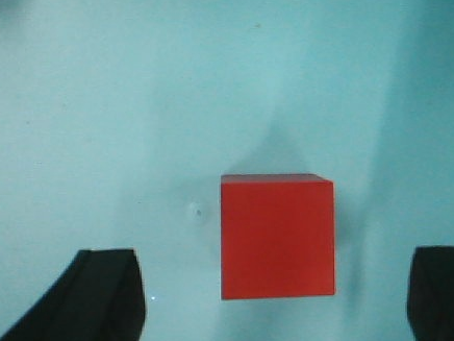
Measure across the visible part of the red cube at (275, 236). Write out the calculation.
Actual size ≈ 3.4 cm
Edges: (222, 237), (333, 235)
Apparent size = √((333 - 222)² + (237 - 235)²) = 111 px
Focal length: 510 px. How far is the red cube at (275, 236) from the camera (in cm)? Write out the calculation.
Distance = focal length × actual size / apparent size = 510 × 3.4 / 111 = 15.6 cm
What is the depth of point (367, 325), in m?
0.20
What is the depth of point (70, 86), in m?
0.18
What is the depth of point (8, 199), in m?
0.18
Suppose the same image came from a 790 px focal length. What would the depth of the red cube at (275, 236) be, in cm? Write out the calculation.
Distance = focal length × actual size / apparent size = 790 × 3.4 / 111 = 24.2 cm
